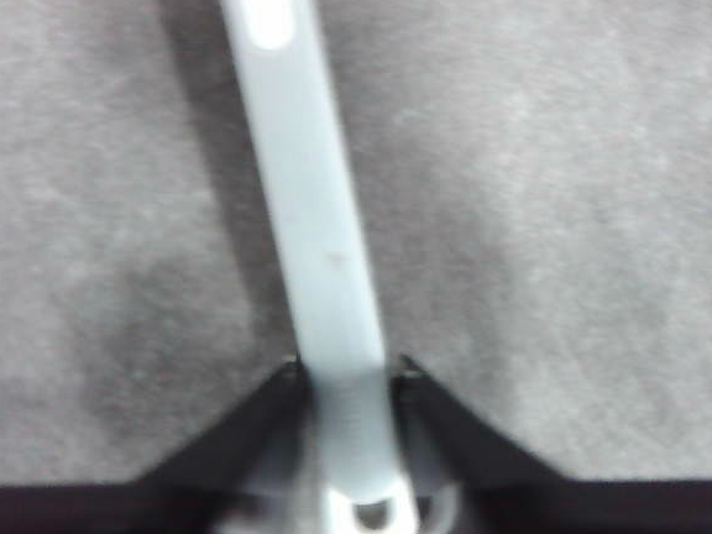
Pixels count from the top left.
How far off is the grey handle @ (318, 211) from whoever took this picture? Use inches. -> Estimated at 4.6 in.
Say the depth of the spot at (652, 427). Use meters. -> That's 0.145 m.
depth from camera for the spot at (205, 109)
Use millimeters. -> Around 142 mm.
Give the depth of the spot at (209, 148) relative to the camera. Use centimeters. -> 14.1 cm, roughly.
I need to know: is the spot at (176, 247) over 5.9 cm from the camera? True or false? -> True
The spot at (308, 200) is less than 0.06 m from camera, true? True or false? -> False
